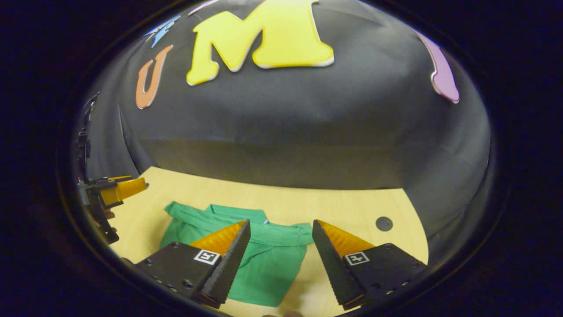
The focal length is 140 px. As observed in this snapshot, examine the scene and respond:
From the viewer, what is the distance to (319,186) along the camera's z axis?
0.375 meters

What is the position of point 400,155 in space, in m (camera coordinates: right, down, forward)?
(0.288, -0.020, 0.254)

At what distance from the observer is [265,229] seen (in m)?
0.258

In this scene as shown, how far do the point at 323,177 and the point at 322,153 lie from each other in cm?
8.8

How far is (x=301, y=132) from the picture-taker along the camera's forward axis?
0.265 meters

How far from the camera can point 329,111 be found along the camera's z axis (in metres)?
0.228

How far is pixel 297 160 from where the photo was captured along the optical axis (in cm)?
31.5

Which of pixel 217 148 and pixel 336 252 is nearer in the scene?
pixel 336 252

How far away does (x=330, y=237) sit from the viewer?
10.0 cm

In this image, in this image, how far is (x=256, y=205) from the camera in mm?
331

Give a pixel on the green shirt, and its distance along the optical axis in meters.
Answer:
[264,259], 0.191 meters

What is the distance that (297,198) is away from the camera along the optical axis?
0.353m

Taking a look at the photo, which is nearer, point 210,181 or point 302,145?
point 302,145

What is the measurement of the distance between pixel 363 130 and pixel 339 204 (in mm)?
212

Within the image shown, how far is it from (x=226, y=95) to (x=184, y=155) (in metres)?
0.268

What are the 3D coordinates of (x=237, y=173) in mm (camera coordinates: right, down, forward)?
(-125, 36, 382)

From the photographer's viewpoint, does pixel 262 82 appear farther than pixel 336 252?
Yes

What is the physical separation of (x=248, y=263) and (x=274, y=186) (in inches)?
10.00
